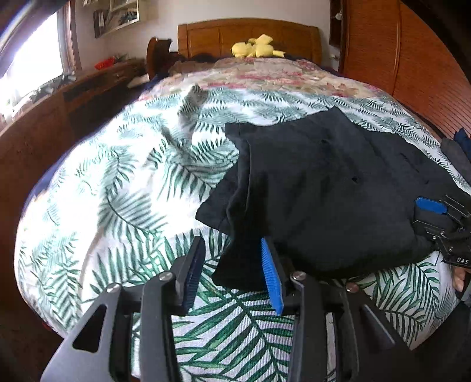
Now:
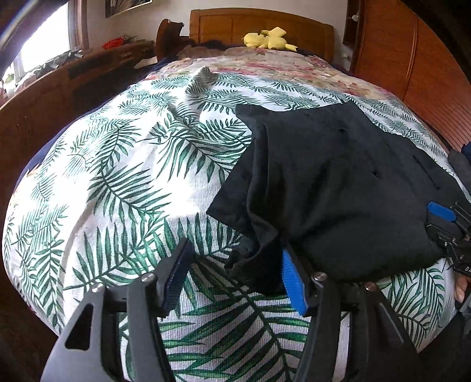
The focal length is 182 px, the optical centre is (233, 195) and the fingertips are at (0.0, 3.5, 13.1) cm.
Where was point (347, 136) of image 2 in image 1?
[329, 144]
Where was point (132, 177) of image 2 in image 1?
[135, 202]
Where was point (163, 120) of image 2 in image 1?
[158, 146]
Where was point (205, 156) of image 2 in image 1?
[197, 178]
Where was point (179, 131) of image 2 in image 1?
[173, 156]
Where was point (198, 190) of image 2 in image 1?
[192, 209]
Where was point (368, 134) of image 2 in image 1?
[352, 139]
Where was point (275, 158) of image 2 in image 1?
[259, 173]
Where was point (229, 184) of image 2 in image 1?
[216, 194]
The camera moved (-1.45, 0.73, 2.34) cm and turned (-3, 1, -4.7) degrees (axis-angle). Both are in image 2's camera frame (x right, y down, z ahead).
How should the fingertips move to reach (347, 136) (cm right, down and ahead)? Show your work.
Same point in image 1: (329, 144)
Lens distortion: too large to triangulate
Depth by eye ≈ 20.4 cm
Right of the camera ≈ 15.7 cm
Down from the camera ≈ -8.2 cm
Offset = (right, down, depth) - fingertips = (15.7, -8.2, 20.4) - (0.0, 3.5, 13.1) = (15.7, -11.7, 7.3) cm
Would closing now pinch that exact spot? no
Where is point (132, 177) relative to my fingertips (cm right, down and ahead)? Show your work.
Same point in image 1: (135, 202)
Lens distortion: too large to triangulate
Depth by eye ≈ 17.2 cm
Right of the camera ≈ -10.9 cm
Down from the camera ≈ -1.9 cm
Offset = (right, down, depth) - fingertips = (-10.9, -1.9, 17.2) - (0.0, 3.5, 13.1) = (-10.9, -5.4, 4.1) cm
Would closing now pinch that exact spot? no
